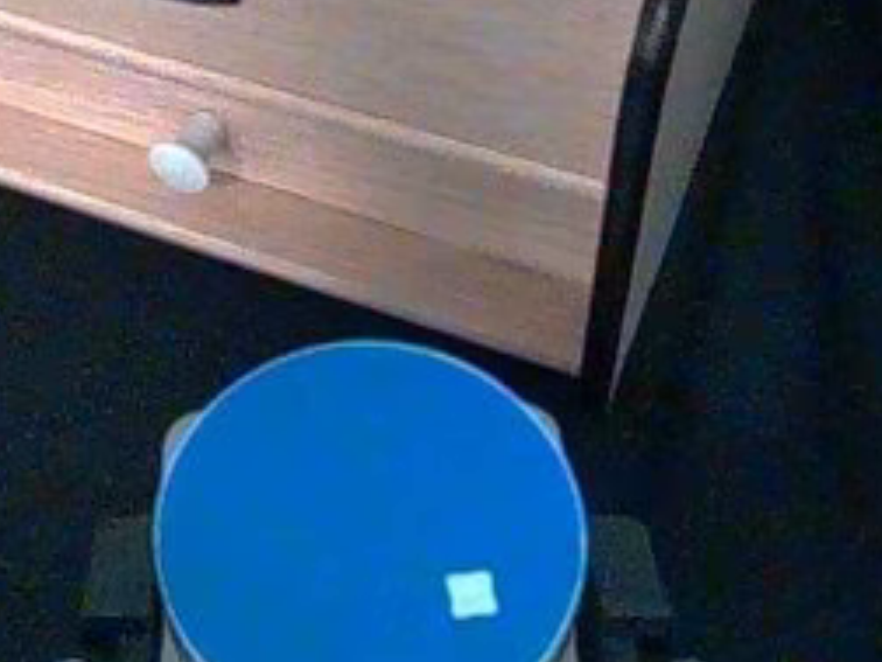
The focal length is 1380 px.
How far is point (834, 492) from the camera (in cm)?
22.7
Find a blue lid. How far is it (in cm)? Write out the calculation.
Pixel: (411, 607)
Opposite edges: (155, 544), (586, 544)
Size in pixels = 586 - 155 = 431 px
Physical size ≈ 4.1 cm
Depth = focal length · physical size / size in pixels = 1380 · 4.1 / 431 = 13.1 cm
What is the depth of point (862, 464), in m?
0.230
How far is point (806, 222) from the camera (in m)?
0.264
